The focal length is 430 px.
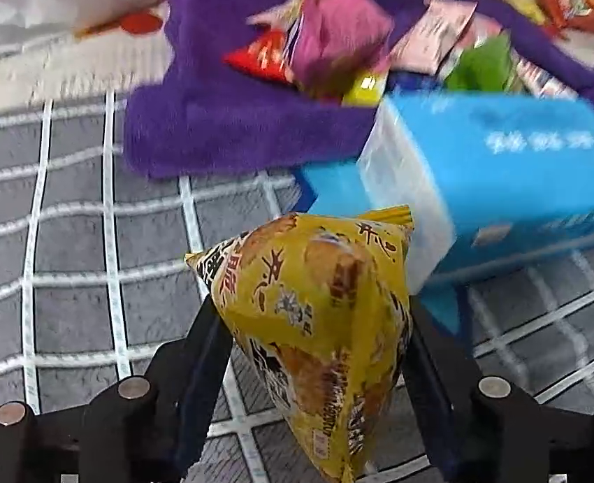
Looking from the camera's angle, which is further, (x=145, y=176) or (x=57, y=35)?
(x=57, y=35)

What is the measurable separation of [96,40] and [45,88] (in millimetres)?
74

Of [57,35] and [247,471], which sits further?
[57,35]

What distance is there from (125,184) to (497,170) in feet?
0.61

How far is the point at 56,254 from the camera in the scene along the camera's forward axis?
0.613ft

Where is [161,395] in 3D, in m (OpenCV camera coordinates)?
(-0.027, 0.031, 0.079)

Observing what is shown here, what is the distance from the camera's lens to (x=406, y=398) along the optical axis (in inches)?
6.67

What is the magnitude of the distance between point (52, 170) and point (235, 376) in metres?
0.15

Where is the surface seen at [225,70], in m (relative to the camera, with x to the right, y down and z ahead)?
(-0.047, -0.108, 0.258)

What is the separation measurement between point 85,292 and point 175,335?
47mm

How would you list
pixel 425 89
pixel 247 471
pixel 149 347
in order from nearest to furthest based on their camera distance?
pixel 247 471, pixel 149 347, pixel 425 89

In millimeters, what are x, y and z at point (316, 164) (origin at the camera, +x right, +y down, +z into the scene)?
(11, -43, 238)

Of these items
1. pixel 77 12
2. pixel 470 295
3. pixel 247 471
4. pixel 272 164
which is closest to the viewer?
pixel 247 471

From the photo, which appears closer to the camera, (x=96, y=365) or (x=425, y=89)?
(x=96, y=365)

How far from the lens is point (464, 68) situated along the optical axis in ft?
0.82

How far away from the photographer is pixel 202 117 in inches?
7.96

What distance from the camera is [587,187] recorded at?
6.92 inches

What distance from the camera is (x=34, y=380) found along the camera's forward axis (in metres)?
0.15

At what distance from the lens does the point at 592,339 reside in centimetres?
18.9

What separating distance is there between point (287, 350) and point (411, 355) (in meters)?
0.03

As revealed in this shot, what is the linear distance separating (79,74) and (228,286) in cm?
26.5

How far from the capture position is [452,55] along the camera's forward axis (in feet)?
0.92

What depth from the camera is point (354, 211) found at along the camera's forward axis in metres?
0.23
